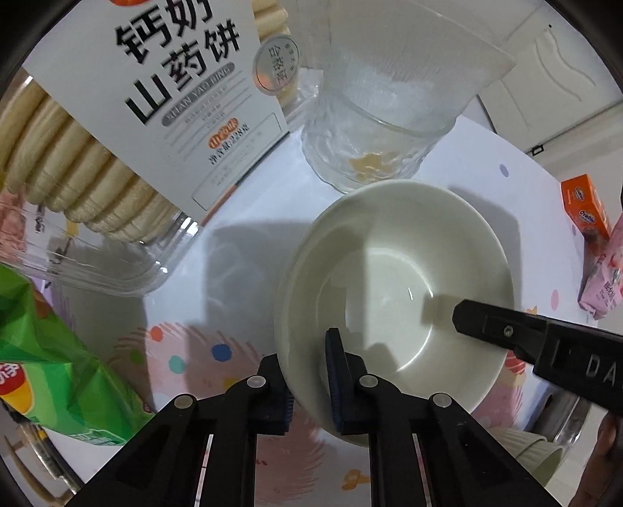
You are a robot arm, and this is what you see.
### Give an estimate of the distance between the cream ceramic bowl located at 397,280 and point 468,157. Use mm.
139mm.

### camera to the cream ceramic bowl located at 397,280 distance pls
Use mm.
139mm.

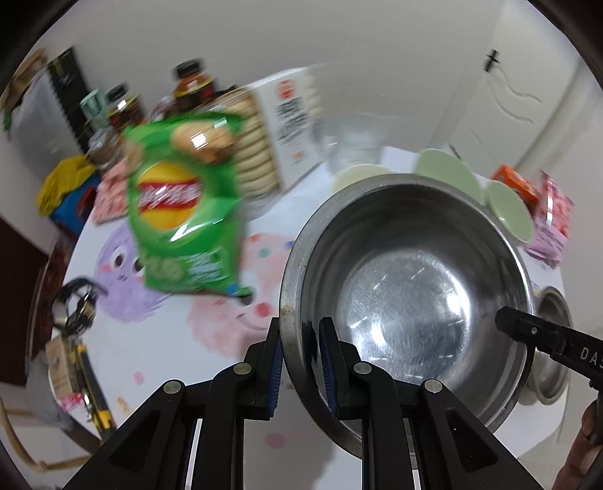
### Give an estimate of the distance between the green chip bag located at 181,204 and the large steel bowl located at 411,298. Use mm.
206mm.

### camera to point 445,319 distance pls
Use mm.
153mm.

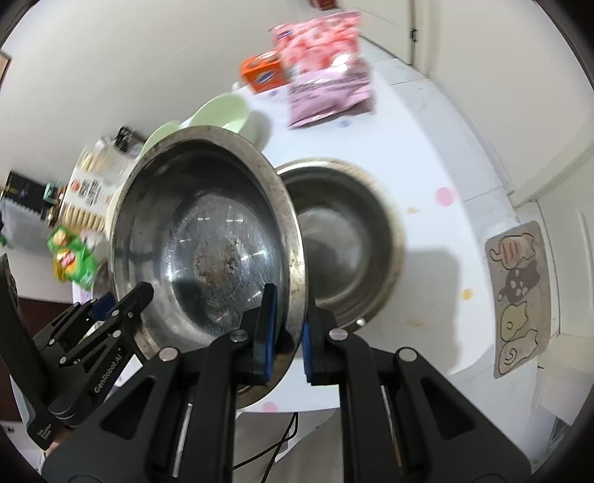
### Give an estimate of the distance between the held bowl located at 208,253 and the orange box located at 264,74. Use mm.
320mm.

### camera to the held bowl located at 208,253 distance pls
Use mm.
173mm.

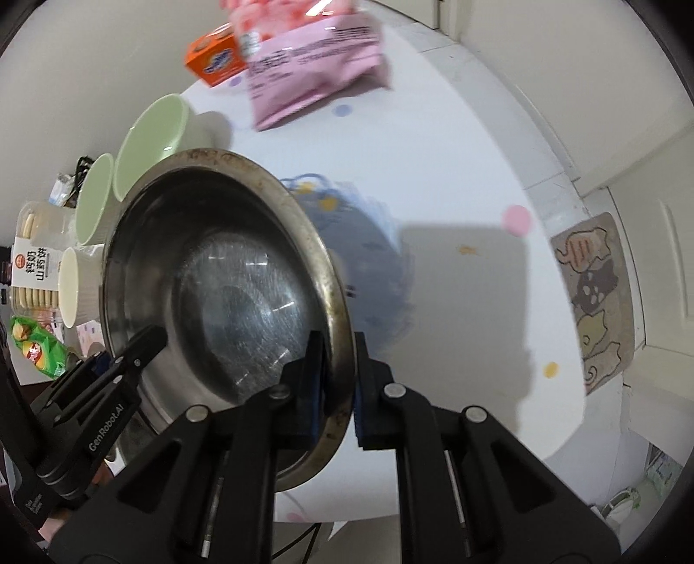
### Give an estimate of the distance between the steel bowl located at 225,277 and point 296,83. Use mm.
156mm.

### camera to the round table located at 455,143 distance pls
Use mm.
174mm.

